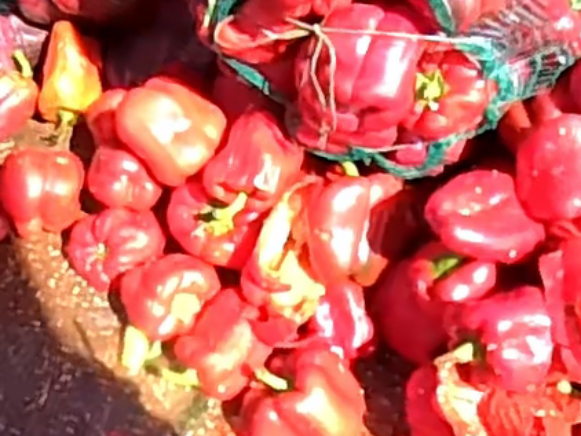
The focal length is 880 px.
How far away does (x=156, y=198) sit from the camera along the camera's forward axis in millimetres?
874

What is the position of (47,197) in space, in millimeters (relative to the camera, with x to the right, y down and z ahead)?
(-253, -21, 899)

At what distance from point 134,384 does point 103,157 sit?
22.9cm

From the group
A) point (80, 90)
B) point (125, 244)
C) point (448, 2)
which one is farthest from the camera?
point (80, 90)

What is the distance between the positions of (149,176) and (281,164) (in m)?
0.151

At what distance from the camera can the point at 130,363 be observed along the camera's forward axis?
0.848 meters

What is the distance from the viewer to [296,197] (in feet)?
2.753

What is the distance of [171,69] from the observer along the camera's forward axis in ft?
3.169

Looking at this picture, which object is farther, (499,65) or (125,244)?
(125,244)

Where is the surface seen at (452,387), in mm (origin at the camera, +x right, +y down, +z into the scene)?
(126, 133, 706)

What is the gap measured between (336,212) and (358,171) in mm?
53

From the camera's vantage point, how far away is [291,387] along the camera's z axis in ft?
2.476

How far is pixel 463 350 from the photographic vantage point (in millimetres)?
695

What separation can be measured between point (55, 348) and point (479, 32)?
0.498 metres

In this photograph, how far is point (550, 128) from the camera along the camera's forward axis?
71.9cm

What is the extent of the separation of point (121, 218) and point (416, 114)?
0.315 meters

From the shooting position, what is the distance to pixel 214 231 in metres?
0.842

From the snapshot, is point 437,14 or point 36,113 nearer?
point 437,14

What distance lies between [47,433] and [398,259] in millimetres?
366

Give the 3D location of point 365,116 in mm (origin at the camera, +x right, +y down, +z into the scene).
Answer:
(60, -83, 718)

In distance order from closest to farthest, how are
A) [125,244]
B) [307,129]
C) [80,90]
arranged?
1. [307,129]
2. [125,244]
3. [80,90]

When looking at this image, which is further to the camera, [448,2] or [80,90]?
[80,90]

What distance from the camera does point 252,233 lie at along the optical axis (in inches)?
31.98
